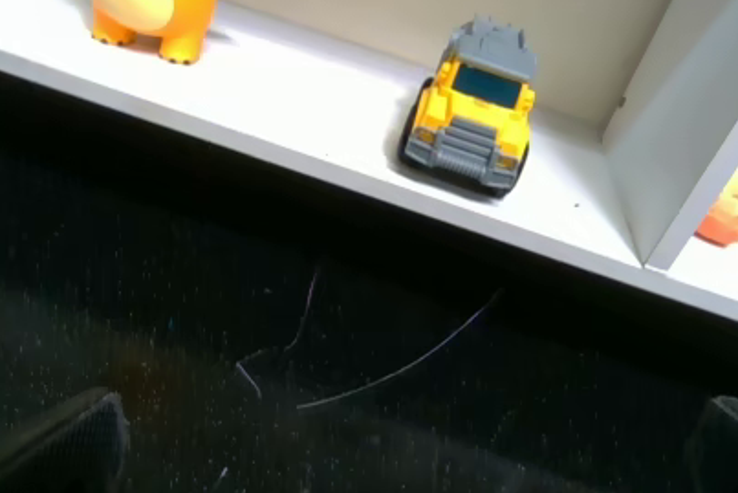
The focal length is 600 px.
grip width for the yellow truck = 5.4 cm
